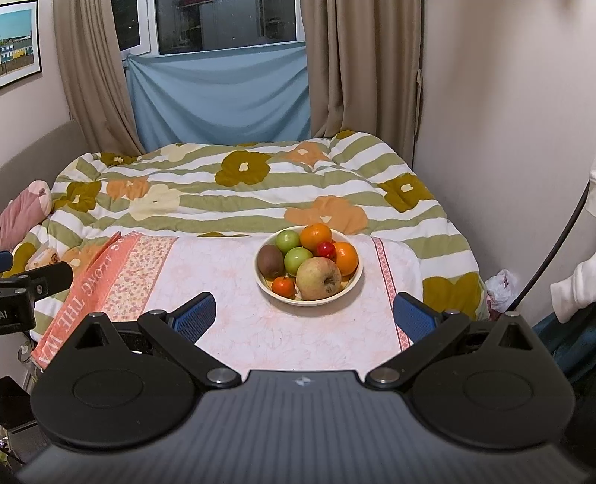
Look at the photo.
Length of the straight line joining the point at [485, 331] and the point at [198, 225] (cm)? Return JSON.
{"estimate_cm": 97.5}

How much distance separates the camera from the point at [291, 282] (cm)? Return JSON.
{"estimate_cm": 46.1}

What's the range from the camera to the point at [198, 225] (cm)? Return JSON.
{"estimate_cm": 94.7}

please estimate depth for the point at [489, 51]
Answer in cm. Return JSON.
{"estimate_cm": 68.5}

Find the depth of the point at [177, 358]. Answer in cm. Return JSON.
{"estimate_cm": 6.2}

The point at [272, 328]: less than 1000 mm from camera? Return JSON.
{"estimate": true}

